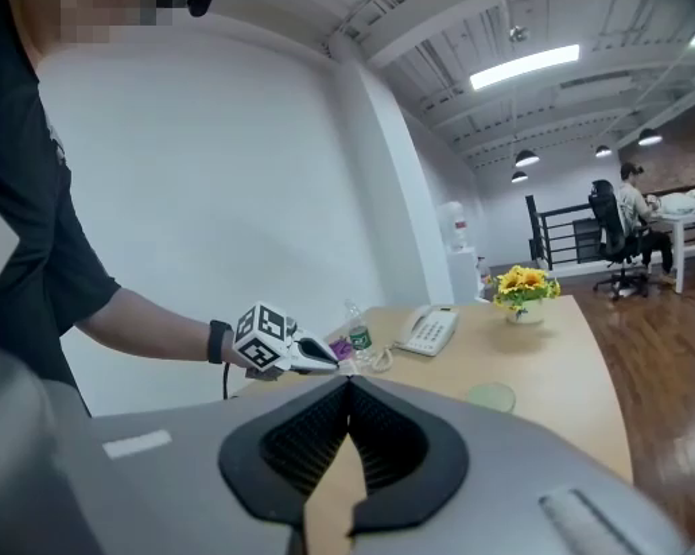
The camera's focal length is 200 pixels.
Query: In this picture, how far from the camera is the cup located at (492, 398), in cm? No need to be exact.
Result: about 25 cm
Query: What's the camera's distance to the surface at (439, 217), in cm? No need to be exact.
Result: about 180 cm
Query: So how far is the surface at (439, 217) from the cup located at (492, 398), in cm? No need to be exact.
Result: about 184 cm
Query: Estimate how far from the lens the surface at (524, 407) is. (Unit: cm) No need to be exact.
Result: about 27 cm
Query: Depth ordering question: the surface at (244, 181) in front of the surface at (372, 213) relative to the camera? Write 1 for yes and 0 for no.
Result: 1
